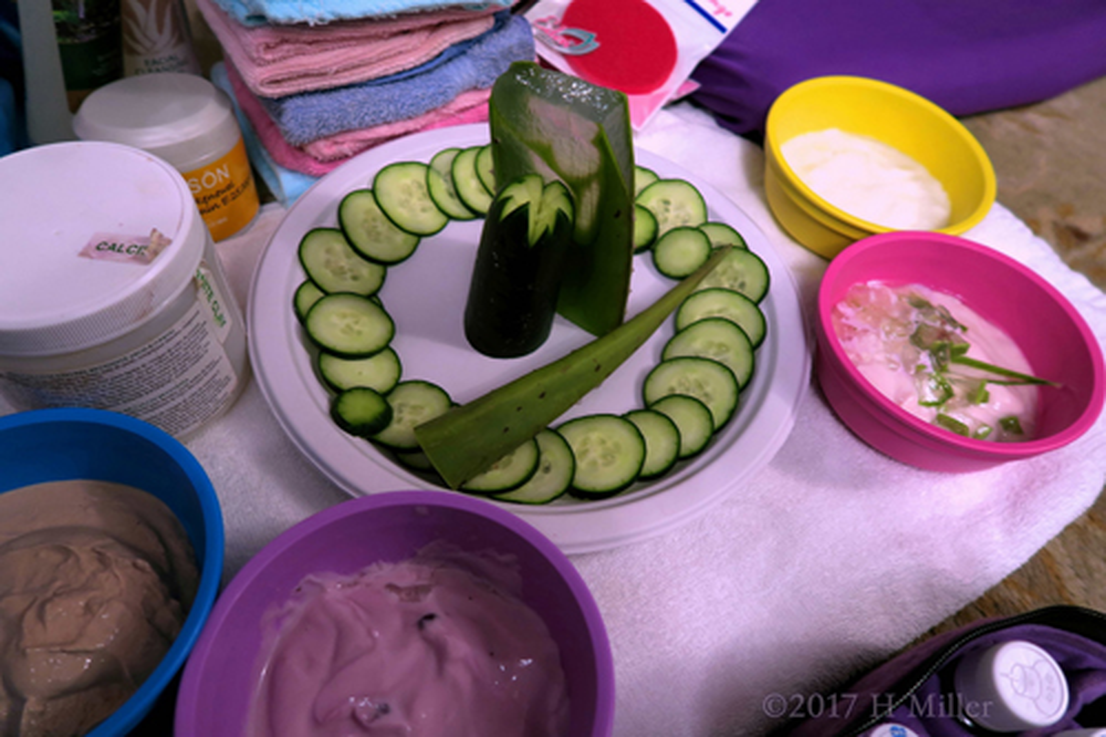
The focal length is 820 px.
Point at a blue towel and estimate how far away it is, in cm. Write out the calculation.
Pixel: (403, 87)
Opposite edges: (282, 129), (531, 43)
Size in the image = sqrt((531 - 282)^2 + (129 - 43)^2) = 263 px
Actual size ≈ 14.1 cm
Distance = focal length * actual size / size in the image = 820 * 14.1 / 263 = 44.0 cm
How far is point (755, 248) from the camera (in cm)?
44.6
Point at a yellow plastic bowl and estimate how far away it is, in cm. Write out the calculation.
Pixel: (885, 127)
Opposite edges: (766, 153), (989, 160)
Size in the image = sqrt((989 - 766)^2 + (160 - 153)^2) = 223 px
Actual size ≈ 13.5 cm
Distance = focal length * actual size / size in the image = 820 * 13.5 / 223 = 49.6 cm
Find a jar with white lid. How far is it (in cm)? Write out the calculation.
Pixel: (180, 140)
Opposite edges: (107, 85), (257, 202)
Size in the image = sqrt((257 - 107)^2 + (202 - 85)^2) = 190 px
Actual size ≈ 9.1 cm
Distance = focal length * actual size / size in the image = 820 * 9.1 / 190 = 39.3 cm
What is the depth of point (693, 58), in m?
0.53
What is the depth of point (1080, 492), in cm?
41.0
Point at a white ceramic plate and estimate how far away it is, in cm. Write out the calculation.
Pixel: (476, 372)
Opposite edges: (251, 297), (790, 426)
Size in the image = sqrt((790 - 251)^2 + (426 - 297)^2) = 554 px
Actual size ≈ 25.7 cm
Distance = focal length * actual size / size in the image = 820 * 25.7 / 554 = 38.0 cm
